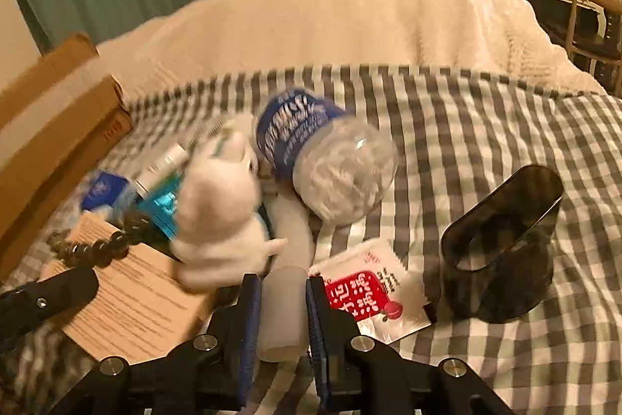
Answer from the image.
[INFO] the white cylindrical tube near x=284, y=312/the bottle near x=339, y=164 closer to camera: the white cylindrical tube
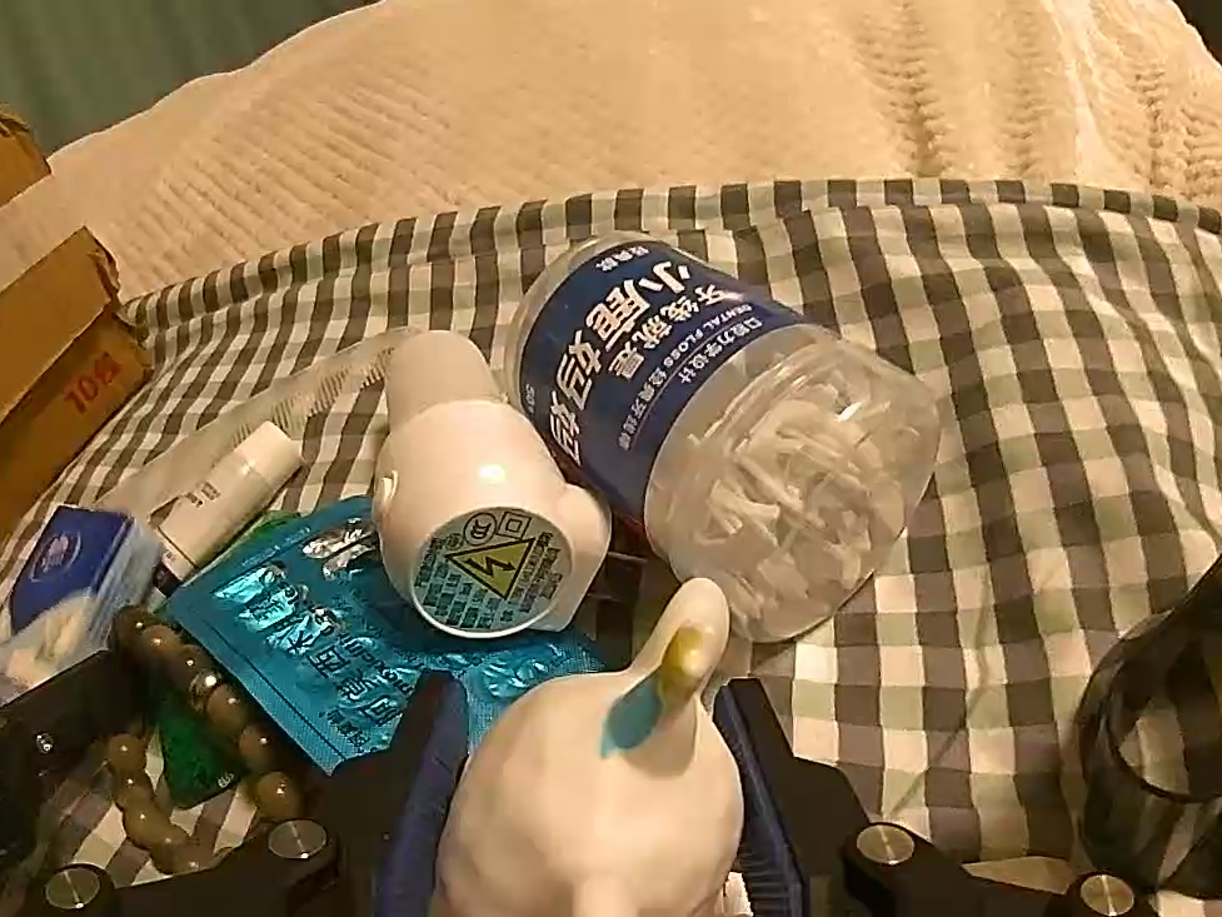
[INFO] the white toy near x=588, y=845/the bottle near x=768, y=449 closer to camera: the white toy
